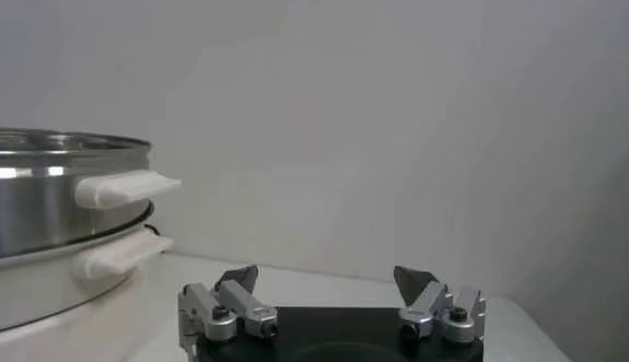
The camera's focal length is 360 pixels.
Operator: Is the distance from the camera to the spot at (359, 68) greater than the distance to the steamer at (33, 195)?
Robot: yes
Operator: Is the distance from the camera to the spot at (21, 296) greater than the distance to the spot at (358, 201)?
Robot: no
Operator: Is the distance from the camera to the spot at (489, 113) greater than the distance to the spot at (94, 84)?
Robot: no
Operator: If I drew a straight line from the steamer at (33, 195) to the spot at (358, 201), how long would it be? Reply in plain English.
Robot: Measured point to point, the steamer at (33, 195) and the spot at (358, 201) are 45.0 centimetres apart.
